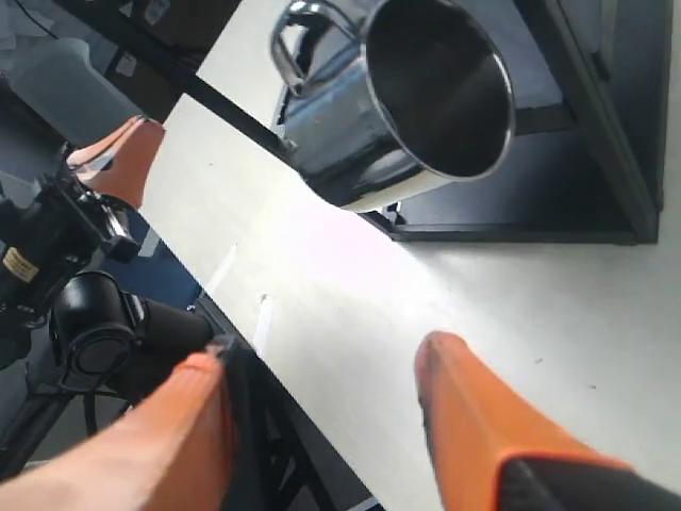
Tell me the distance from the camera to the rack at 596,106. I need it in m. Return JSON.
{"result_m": 0.254}
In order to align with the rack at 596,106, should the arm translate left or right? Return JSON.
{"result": "right"}
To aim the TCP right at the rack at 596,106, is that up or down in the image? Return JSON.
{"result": "up"}
